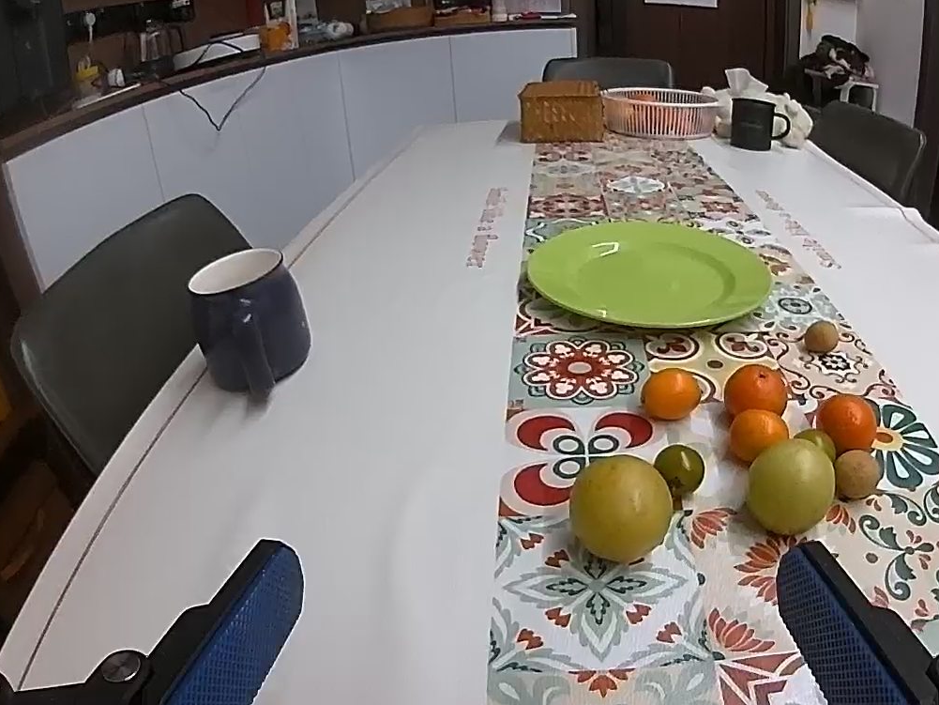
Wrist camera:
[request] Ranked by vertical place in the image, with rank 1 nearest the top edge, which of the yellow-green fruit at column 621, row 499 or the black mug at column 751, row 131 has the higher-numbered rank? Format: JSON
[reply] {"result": "the yellow-green fruit"}
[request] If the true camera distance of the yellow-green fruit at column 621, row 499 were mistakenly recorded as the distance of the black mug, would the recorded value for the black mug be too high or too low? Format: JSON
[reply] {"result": "too low"}
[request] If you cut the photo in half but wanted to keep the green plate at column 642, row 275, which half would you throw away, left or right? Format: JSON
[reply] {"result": "left"}
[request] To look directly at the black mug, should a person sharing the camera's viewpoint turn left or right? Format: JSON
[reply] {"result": "right"}
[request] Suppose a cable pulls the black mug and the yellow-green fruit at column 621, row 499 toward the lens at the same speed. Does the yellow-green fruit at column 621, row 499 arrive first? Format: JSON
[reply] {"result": "yes"}
